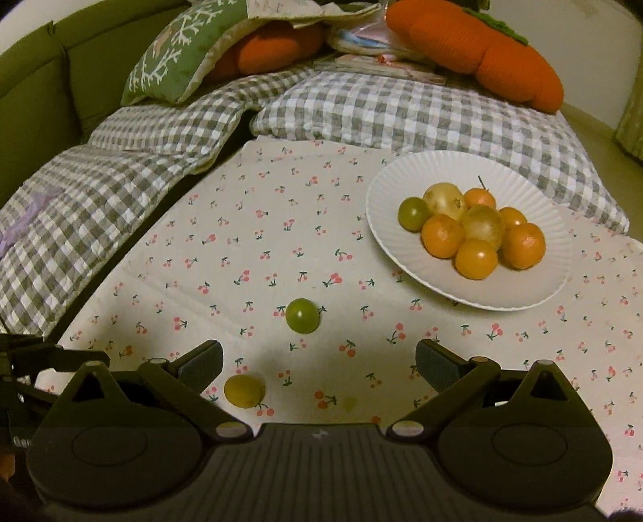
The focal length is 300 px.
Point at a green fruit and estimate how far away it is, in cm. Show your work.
Position in the image: (302, 315)
Opposite edges: (289, 303), (316, 329)
Size in the image = sqrt((316 - 289)^2 + (329 - 303)^2) = 37 px
True size: about 3.0 cm
Depth = focal length * true size / size in the image = 300 * 3.0 / 37 = 24.3 cm
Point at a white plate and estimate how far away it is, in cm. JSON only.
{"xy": [382, 189], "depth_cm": 27.9}
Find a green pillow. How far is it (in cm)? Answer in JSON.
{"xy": [181, 52], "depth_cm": 37.6}
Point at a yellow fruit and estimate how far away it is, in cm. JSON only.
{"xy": [244, 390], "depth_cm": 19.6}
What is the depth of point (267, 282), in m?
0.28
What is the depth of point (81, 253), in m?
0.28
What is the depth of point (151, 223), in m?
0.36
